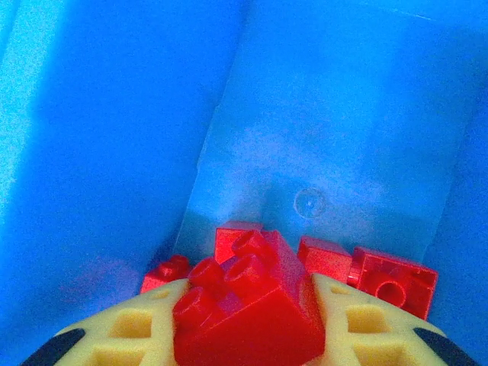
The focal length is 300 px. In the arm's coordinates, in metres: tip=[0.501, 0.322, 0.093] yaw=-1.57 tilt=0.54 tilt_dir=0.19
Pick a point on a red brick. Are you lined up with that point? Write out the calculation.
Red brick: pixel (248, 309)
Going straight down, the gripper lands at: (248, 296)
Error right in the image ≈ 0.003 m
Error up in the image ≈ 0.004 m
Image right, in the arm's axes = (cos(yaw), sin(yaw)) = (cos(-1.57), sin(-1.57)) = (0.001, -1.000)
Image up, in the arm's axes = (-sin(yaw), cos(yaw)) = (1.000, 0.001)
Move = error right · image right + error up · image up = 0.003 · (0.001, -1.000) + 0.004 · (1.000, 0.001) = (0.004, -0.003) m
Goal = tip + move = (0.501, 0.322) + (0.004, -0.003) = (0.505, 0.319) m
Length of the move = √(0.004² + (-0.003)²) = 0.005 m
Lined up (within 0.02 m)? 0.005 < 0.02, so yes
